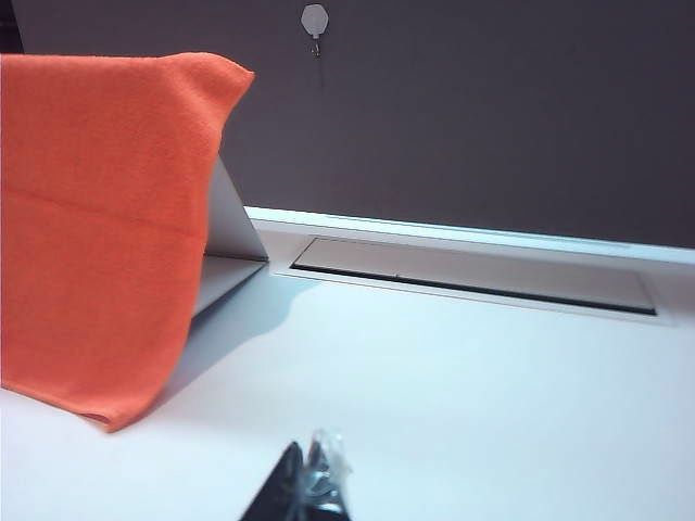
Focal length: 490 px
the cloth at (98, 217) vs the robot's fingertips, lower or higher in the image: higher
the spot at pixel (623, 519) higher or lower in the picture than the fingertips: lower
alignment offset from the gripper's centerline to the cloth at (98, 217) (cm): left 18, down 8
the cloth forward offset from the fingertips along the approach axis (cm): 25
